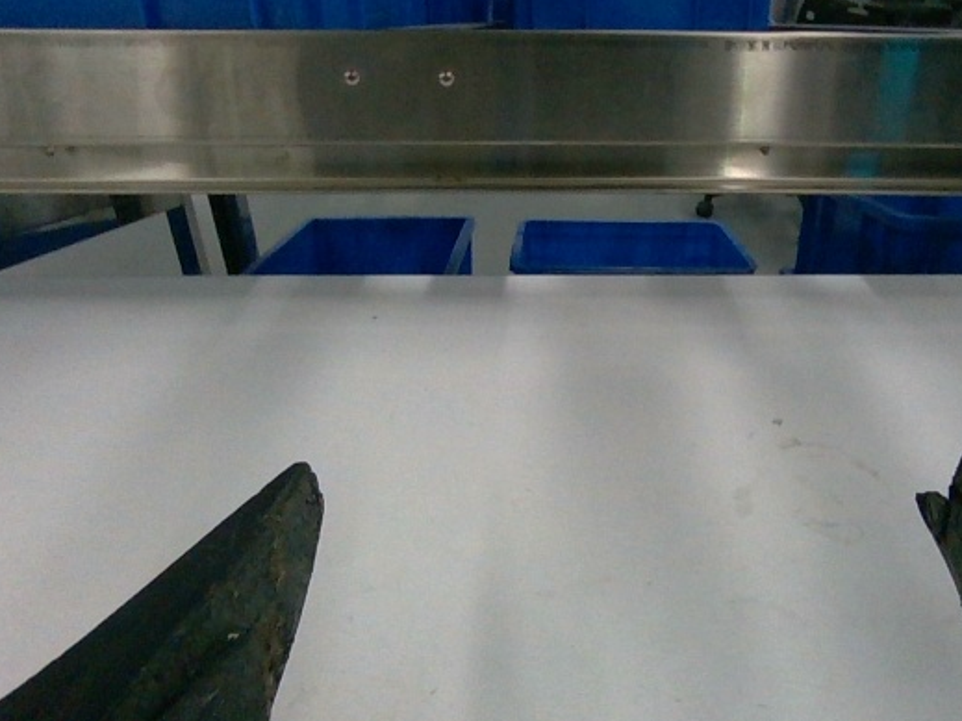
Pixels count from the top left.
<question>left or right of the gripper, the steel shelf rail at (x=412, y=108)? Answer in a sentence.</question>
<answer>Horizontally, the steel shelf rail at (x=412, y=108) is offset from the gripper to the left.</answer>
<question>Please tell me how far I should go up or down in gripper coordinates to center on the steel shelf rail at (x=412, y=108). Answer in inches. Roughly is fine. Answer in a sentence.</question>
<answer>The gripper's vertical error to the steel shelf rail at (x=412, y=108), expressed in its own frame, is 2in down.</answer>
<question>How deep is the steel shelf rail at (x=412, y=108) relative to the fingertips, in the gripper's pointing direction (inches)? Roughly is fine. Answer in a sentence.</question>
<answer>The forward distance from the fingertips along the approach axis to the steel shelf rail at (x=412, y=108) is 15in.</answer>
